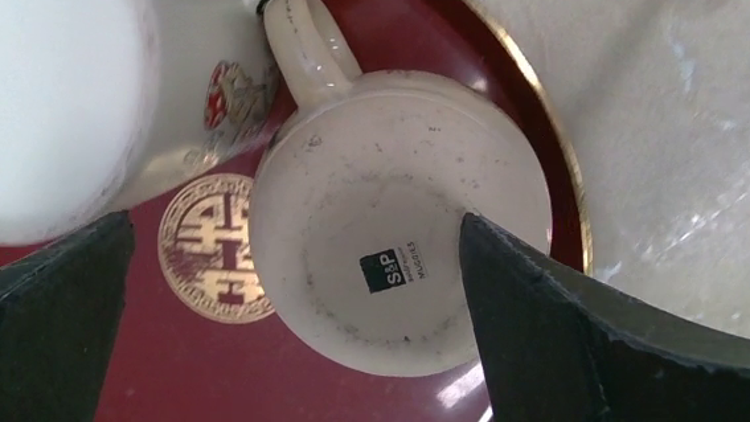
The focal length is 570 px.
The horizontal offset in the image from the tool tip to the red plate at (217, 380) is 4.4 cm left.
The white mug at (397, 155) is located 3.2 cm from the end effector's fingertips.
The forward distance from the fingertips along the approach axis to the red plate at (217, 380) is 1.2 cm.
